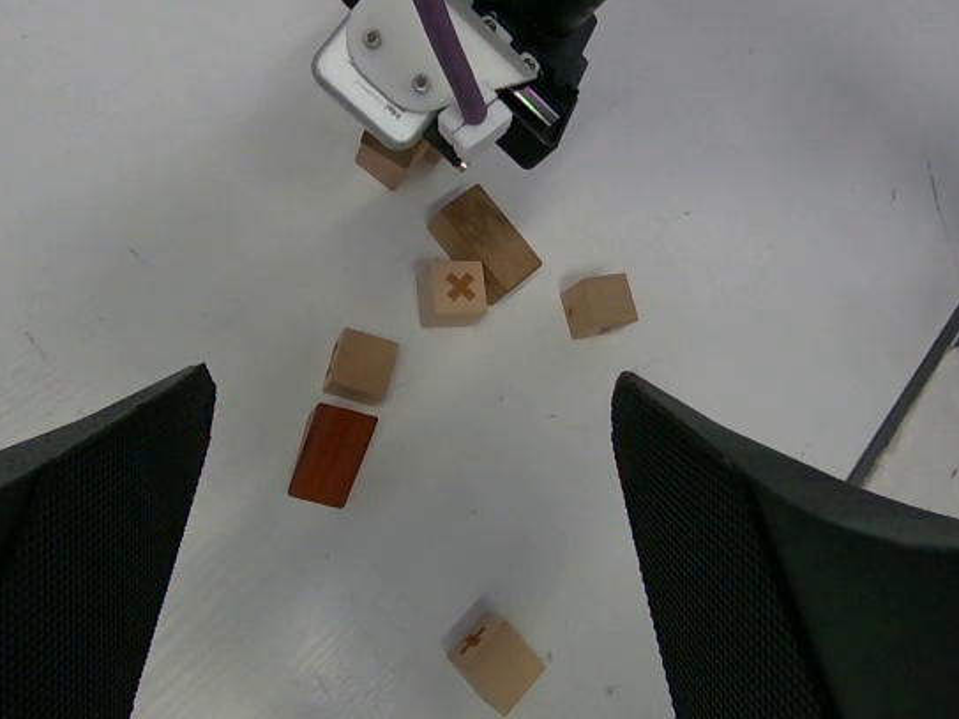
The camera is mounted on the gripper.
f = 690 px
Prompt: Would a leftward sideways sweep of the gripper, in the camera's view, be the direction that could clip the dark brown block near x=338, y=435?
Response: yes

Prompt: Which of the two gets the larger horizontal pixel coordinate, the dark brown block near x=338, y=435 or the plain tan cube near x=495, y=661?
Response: the plain tan cube

